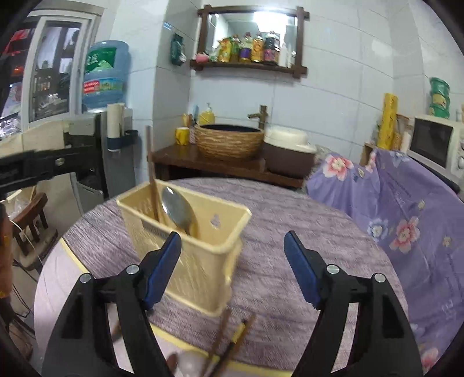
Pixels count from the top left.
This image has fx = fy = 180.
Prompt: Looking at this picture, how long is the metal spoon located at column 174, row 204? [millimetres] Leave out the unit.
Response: 50

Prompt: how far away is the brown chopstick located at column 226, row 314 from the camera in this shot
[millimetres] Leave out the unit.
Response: 205

